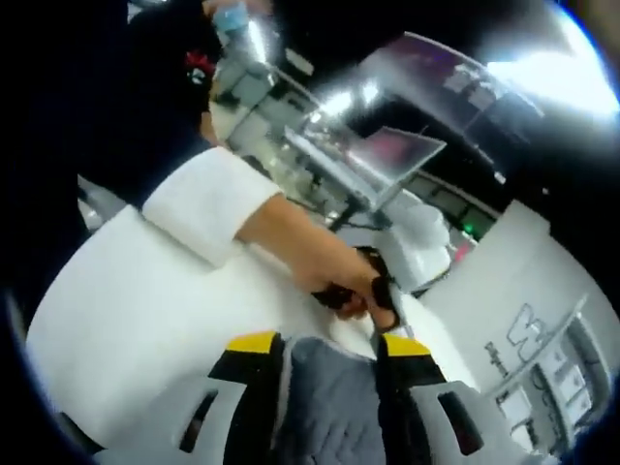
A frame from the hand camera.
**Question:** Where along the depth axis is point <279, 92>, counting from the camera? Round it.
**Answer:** 310 centimeters

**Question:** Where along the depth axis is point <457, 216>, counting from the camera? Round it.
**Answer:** 326 centimeters

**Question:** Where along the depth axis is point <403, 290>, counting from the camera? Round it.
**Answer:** 19 centimeters

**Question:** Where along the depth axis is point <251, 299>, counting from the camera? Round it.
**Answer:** 17 centimeters

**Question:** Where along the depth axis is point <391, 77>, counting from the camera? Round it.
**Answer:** 48 centimeters

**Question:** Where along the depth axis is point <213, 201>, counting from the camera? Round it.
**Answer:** 15 centimeters

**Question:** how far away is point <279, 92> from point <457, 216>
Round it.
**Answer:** 411 centimeters

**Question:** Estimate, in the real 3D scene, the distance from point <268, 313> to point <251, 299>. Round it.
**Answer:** 2 centimeters

